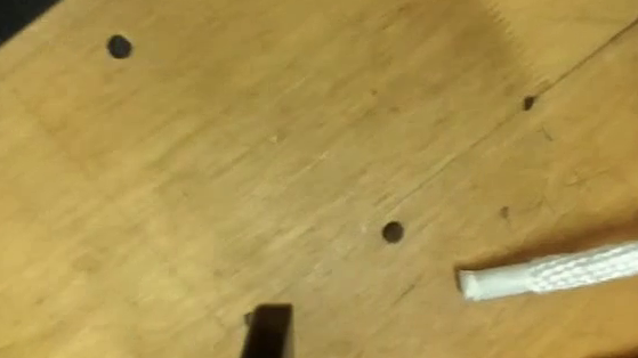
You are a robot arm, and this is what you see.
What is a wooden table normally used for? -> Holding things while people work or eat
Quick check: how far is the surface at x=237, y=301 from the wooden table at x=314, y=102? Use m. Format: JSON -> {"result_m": 0.089}
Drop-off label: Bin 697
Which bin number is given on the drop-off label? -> The label gives bin 697.
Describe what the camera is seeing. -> The camera looks at a light brown wooden surface with visible grain, a thin line across it and a few dark round spots. A white cord-like item with a braided texture comes in from the right. A blurry dark shape sticks up from the bottom edge, and the top left corner is black.
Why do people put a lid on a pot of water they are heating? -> A lid keeps the heat in, so the water boils sooner.
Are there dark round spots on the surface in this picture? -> Yes, there are dark round spots on it.
